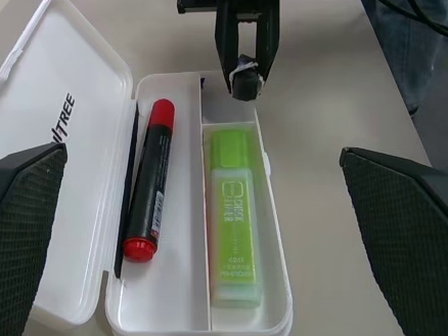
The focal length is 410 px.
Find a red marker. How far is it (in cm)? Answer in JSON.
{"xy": [140, 245], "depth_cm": 20.7}
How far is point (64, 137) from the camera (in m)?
0.222
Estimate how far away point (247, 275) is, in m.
0.198
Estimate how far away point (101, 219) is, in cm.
21.9
